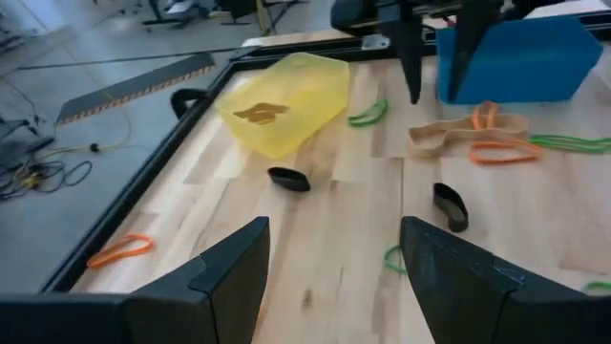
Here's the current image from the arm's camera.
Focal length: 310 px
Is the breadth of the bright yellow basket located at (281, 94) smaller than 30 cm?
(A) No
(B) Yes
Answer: B
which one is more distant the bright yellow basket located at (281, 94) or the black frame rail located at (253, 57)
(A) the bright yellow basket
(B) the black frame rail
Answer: B
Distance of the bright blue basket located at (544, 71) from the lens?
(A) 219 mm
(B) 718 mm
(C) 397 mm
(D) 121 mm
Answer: C
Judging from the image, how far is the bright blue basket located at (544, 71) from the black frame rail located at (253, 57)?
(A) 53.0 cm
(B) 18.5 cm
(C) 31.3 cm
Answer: A
